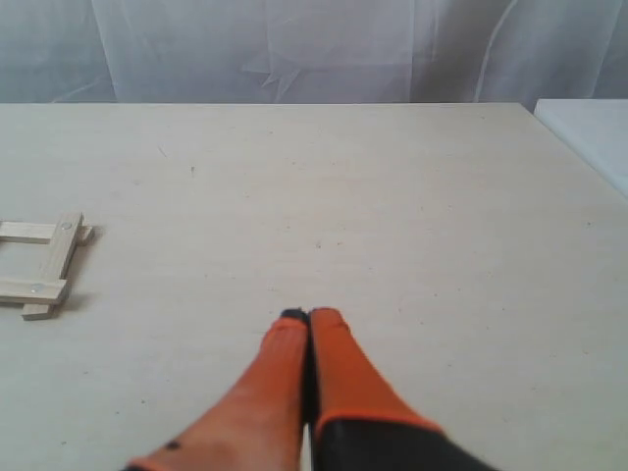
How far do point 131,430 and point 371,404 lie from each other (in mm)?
247

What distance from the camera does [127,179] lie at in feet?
1.63

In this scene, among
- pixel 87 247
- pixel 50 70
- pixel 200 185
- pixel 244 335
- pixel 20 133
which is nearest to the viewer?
pixel 244 335

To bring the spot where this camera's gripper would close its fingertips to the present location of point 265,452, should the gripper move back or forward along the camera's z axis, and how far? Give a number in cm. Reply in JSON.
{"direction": "back", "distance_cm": 5.9}

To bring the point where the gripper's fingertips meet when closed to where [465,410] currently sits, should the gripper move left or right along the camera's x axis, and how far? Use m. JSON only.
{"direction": "right", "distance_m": 0.092}

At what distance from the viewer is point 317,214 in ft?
1.49

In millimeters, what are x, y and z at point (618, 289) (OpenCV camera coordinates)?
(239, 58, 381)

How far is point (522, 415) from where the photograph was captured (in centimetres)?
29.0

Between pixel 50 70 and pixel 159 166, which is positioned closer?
pixel 159 166

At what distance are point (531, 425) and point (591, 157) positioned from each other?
1.227 feet

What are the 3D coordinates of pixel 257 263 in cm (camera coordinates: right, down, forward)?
(-4.5, 3.9, 39.5)

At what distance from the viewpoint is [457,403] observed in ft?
0.97

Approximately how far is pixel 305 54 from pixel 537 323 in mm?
528

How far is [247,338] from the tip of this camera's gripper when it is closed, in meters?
0.22

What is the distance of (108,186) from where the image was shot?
0.48 meters

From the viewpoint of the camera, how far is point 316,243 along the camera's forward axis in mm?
418

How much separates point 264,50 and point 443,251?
460 millimetres

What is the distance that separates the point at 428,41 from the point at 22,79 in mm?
621

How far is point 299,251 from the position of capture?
40.9cm

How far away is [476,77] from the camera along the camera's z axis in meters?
0.76

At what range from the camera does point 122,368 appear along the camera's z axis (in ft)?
1.02

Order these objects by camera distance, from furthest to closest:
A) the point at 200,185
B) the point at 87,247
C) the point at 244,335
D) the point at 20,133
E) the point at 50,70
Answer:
the point at 50,70 > the point at 20,133 > the point at 200,185 > the point at 87,247 > the point at 244,335

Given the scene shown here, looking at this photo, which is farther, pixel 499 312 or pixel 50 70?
pixel 50 70

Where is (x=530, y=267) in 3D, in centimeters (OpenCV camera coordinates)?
(17.9, 4.3, 40.0)

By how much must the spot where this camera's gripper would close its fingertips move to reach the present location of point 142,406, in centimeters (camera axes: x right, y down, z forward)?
(-10.0, 8.1, 16.9)

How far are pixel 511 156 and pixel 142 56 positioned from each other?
1.780 ft
